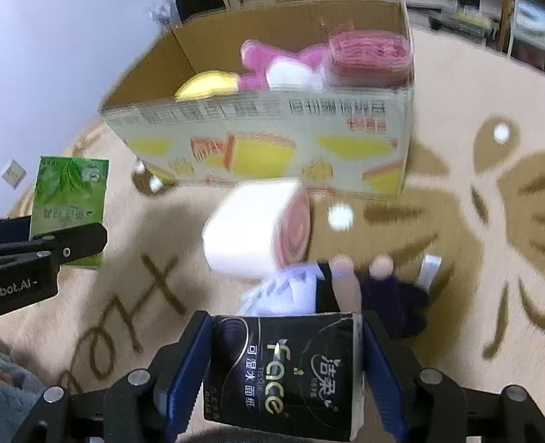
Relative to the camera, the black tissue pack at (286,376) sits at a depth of 9.6 centimeters.
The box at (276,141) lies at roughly 21.6 centimeters from the camera.
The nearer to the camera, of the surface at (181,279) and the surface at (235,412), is the surface at (235,412).
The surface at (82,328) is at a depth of 25.7 centimeters.
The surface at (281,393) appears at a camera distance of 9.4 centimeters.
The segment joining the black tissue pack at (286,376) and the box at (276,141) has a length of 16.2 centimeters.
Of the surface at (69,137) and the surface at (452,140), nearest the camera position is the surface at (452,140).
